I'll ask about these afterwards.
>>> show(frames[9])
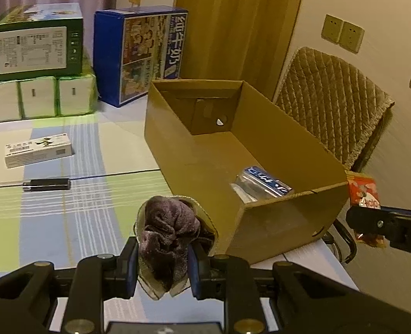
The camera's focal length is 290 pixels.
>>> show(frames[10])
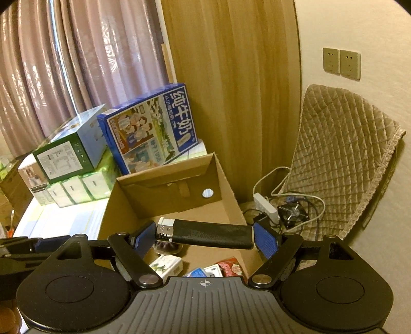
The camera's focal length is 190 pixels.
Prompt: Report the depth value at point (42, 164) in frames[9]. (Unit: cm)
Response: around 45.4 centimeters

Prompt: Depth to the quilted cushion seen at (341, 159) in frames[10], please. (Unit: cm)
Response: around 48.7 centimeters

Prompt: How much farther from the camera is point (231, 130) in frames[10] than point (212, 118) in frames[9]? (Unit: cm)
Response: 11.1 centimeters

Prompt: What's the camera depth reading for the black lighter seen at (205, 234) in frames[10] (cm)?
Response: around 13.4 centimeters

